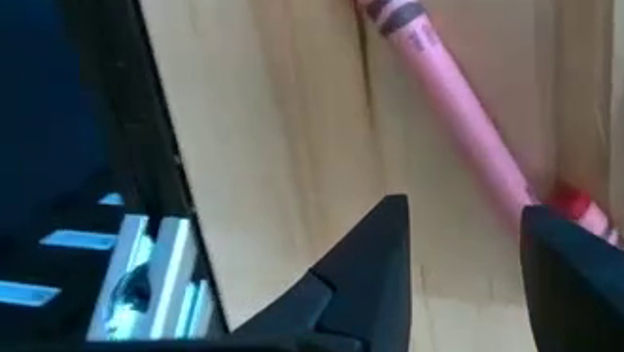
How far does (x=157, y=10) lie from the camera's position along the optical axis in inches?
5.37

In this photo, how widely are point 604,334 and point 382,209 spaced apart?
4.1cm

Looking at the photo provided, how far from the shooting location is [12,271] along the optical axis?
0.353 m

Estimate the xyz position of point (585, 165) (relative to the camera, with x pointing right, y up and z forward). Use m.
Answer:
(0.052, 0.002, 0.110)

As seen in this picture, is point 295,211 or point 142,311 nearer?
point 295,211

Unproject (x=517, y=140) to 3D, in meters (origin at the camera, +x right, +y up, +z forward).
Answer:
(0.040, 0.007, 0.114)

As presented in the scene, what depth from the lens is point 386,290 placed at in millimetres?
73

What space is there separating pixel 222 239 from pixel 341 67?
60 mm

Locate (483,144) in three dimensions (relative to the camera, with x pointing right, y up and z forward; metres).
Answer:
(0.032, 0.006, 0.113)

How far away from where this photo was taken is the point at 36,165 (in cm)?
42.7

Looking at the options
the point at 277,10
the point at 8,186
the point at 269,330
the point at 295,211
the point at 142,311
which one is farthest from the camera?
the point at 8,186

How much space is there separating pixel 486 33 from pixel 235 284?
0.313 feet

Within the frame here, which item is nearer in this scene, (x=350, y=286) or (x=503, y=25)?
(x=350, y=286)

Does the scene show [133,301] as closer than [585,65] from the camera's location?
No

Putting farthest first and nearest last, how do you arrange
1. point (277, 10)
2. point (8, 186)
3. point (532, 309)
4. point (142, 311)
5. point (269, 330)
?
1. point (8, 186)
2. point (142, 311)
3. point (277, 10)
4. point (532, 309)
5. point (269, 330)

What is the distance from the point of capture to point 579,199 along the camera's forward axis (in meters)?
0.112

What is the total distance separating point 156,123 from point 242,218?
30 millimetres

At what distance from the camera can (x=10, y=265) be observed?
358 mm

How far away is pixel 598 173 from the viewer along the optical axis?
0.359ft

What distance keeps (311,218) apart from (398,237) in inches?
2.29

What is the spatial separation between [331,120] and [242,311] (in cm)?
6.6

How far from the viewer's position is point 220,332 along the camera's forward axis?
0.178 metres

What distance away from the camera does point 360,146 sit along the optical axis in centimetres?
13.0
